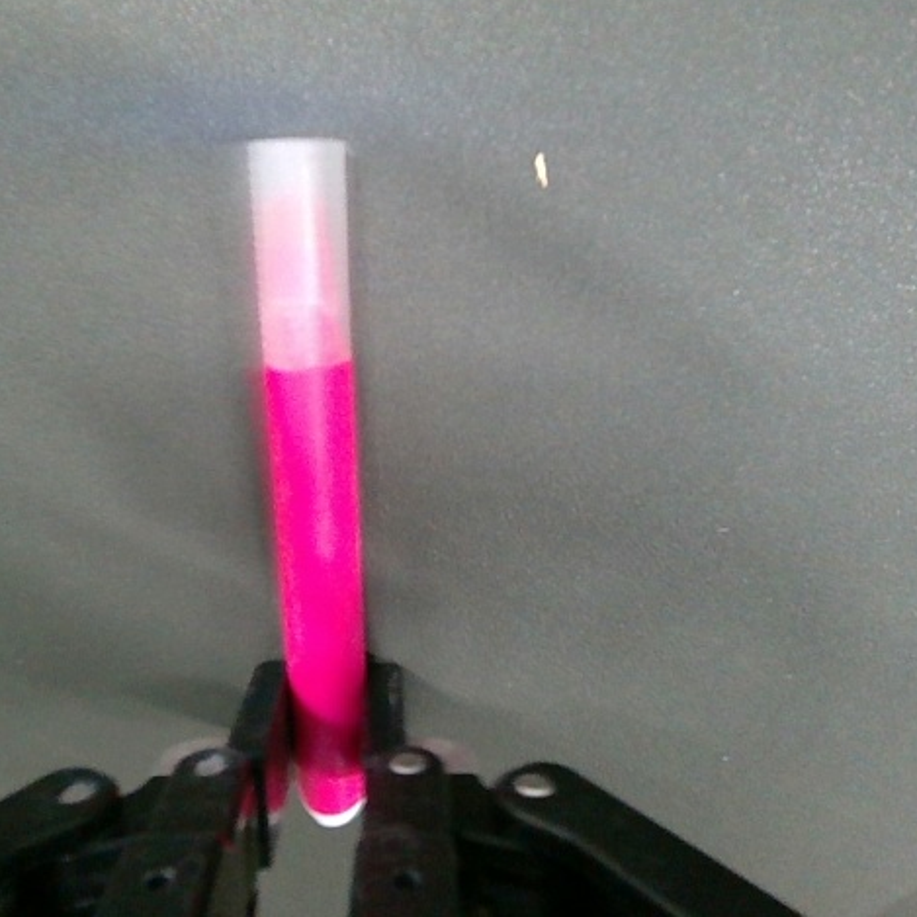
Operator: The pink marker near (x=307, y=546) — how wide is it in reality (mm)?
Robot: roughly 17 mm
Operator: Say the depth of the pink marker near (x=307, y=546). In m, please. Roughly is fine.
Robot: The camera is 0.14 m from the pink marker near (x=307, y=546).
